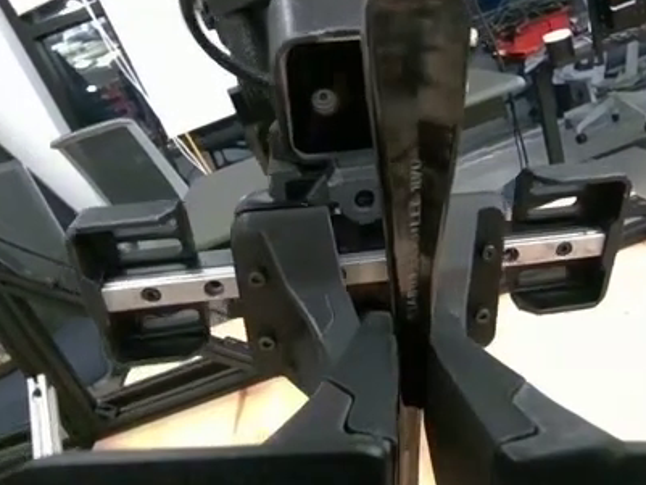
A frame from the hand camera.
Which would the camera see as farther away: the surface at (638,74) or the surface at (31,344)? the surface at (638,74)
Which is farther from the spot the photo was taken from, the surface at (26,126) or the surface at (155,387)? the surface at (26,126)
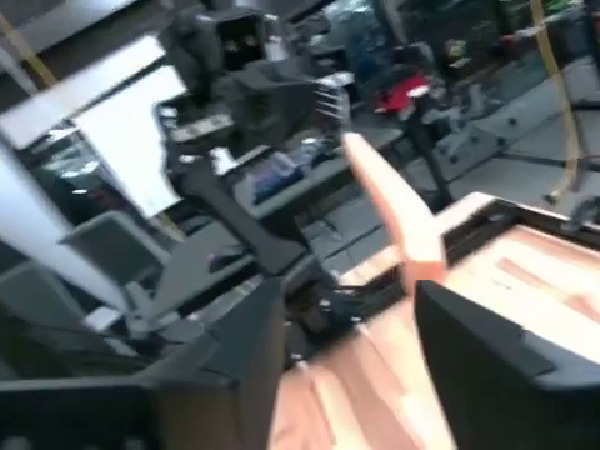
Which would the camera see as farther away: the surface at (480,380) or the surface at (484,30)? the surface at (484,30)
Which is farther from the spot the photo was taken from, the surface at (488,419) or the surface at (499,153)? the surface at (499,153)
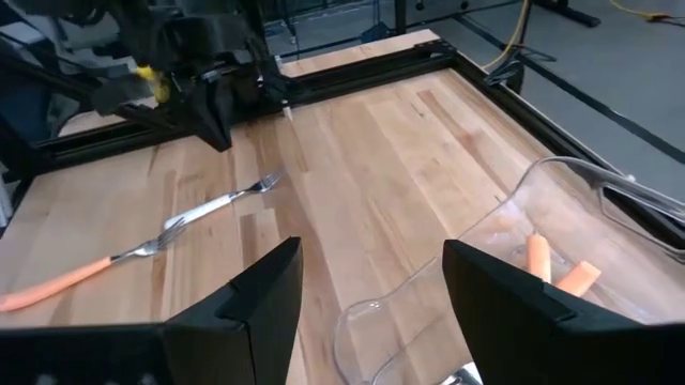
Which would the camera see as farther away: the surface at (467,280) or the surface at (406,113)? the surface at (406,113)
Which is farther from the spot the photo was taken from, the surface at (537,239) or the surface at (294,28)? the surface at (294,28)
